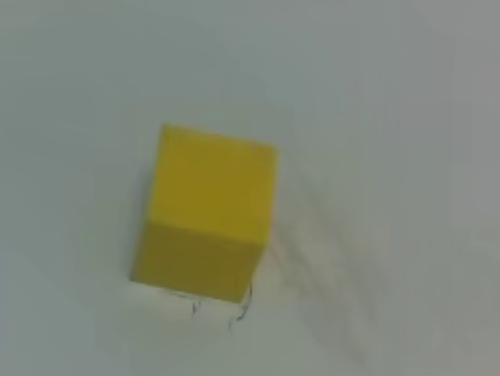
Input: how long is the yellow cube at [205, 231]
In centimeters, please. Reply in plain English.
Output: My estimate is 5.2 cm.
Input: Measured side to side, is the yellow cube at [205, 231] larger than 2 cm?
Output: yes
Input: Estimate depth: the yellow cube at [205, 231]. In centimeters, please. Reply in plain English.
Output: Looks like 36.0 cm.
